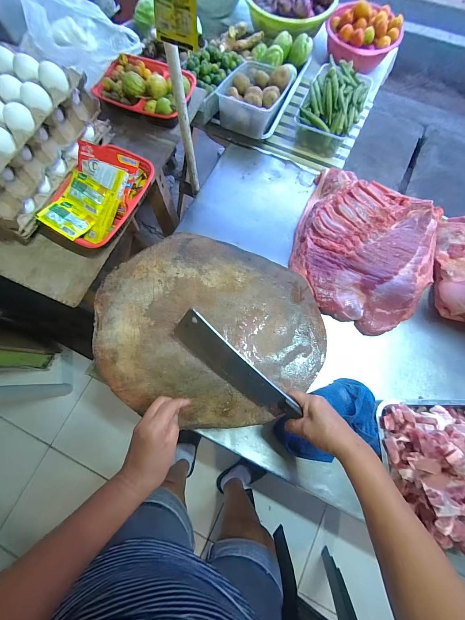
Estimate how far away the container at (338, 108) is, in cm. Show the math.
Opposite edges: (351, 63), (307, 150)
Actual span: about 27.8 cm
Apparent span = sqrt((351 - 307)^2 + (150 - 63)^2) = 97 px
Focal length: about 260 px
Distance = focal length * actual span / apparent span = 260 * 27.8 / 97 = 74.5 cm
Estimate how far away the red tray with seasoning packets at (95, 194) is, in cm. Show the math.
Opposite edges: (123, 149), (69, 241)
Actual span: about 20.9 cm
Apparent span = sqrt((123 - 69)^2 + (241 - 149)^2) = 107 px
Distance = focal length * actual span / apparent span = 260 * 20.9 / 107 = 50.8 cm
